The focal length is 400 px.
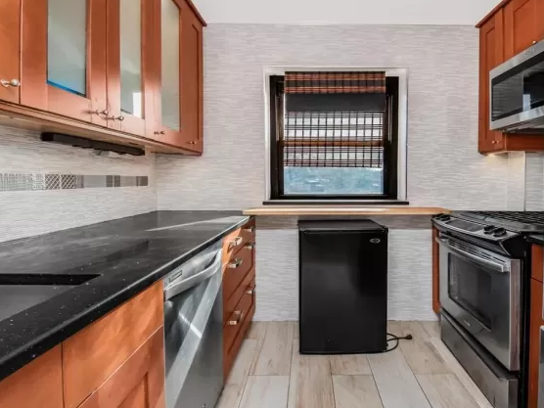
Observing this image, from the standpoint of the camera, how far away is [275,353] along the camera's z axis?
2606mm

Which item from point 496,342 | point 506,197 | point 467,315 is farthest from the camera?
point 506,197

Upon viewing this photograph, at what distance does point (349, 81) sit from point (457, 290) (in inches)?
66.6

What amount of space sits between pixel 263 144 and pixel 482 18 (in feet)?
6.12

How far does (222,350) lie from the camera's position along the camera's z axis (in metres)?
1.99

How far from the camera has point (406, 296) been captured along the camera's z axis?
312 cm

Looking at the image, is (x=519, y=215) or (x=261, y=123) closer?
(x=519, y=215)

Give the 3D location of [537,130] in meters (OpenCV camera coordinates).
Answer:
(1.67, -0.46, 2.40)

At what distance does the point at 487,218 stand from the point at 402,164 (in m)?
0.88

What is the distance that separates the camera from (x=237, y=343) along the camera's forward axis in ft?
7.93

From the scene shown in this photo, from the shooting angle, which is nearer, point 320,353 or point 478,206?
point 320,353

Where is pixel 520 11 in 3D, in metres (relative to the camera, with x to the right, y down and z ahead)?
(1.48, -1.15, 2.30)

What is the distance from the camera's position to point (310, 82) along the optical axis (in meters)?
3.06

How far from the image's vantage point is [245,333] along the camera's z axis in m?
2.77

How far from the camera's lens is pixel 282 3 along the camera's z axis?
8.93 feet

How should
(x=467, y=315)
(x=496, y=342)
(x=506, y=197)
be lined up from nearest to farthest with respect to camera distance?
1. (x=496, y=342)
2. (x=467, y=315)
3. (x=506, y=197)

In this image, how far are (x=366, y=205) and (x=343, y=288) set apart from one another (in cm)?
86

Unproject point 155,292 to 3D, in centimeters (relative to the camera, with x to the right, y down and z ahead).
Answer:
(-33, 25, 117)

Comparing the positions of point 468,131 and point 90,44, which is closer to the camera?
point 90,44

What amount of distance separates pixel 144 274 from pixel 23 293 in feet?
0.91

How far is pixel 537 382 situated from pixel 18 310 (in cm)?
195

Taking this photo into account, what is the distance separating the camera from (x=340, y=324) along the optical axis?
2541 mm

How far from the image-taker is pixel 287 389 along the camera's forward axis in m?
2.15
